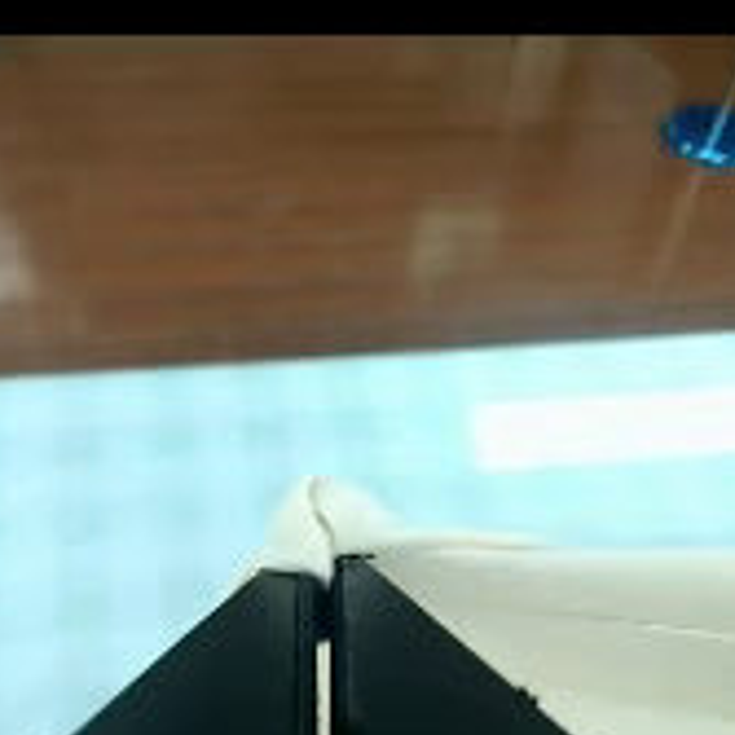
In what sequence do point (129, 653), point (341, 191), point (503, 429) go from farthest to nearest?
point (341, 191) → point (503, 429) → point (129, 653)

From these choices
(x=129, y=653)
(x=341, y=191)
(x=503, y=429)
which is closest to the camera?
(x=129, y=653)

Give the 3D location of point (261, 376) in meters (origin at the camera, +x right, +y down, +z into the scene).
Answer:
(-0.092, 0.008, 0.925)

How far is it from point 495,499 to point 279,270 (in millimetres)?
316

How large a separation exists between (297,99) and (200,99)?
107 millimetres

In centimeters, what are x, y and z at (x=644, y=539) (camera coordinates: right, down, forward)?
(22.0, 13.7, 84.2)

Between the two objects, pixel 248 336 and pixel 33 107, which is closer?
pixel 248 336

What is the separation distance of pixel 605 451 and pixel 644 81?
564 mm

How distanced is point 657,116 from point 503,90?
17.6 centimetres

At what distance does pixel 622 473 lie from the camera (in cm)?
88.3

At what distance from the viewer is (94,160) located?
43.39 inches

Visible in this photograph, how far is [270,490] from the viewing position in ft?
2.776

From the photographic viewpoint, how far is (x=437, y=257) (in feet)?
3.421

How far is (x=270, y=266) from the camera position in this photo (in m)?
1.018

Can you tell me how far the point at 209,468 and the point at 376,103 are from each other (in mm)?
532

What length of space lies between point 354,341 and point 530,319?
16.9 cm

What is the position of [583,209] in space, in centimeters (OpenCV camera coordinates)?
(22.2, -16.3, 110.7)

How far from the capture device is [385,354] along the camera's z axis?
0.953m

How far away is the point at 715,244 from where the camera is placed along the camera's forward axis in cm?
108.4

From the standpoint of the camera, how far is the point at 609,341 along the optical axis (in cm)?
98.3

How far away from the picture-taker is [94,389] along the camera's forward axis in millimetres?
902

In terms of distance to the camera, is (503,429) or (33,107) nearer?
(503,429)

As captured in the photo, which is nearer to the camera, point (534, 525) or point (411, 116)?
point (534, 525)
